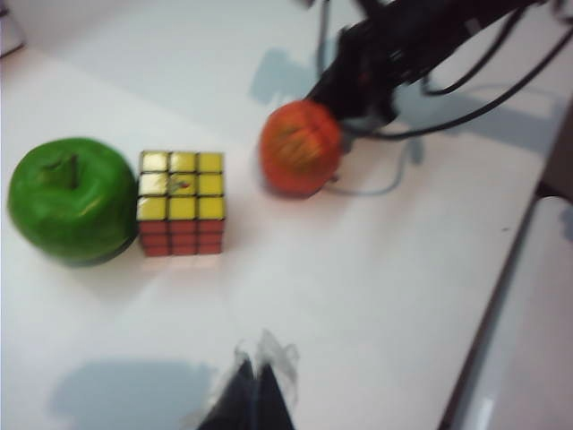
### If the cube @ (182, 210) had been mistakenly moved to exactly where the orange fruit @ (299, 145) is, which way would it need to go back in the image, left or right?
left

### Which edge of the image, right or left, is the gripper closer to than the cube @ (182, 210) is?
right

### If the photo were rotated 90 degrees clockwise, which would be further right: the orange fruit @ (299, 145) or the cube @ (182, 210)?
the orange fruit

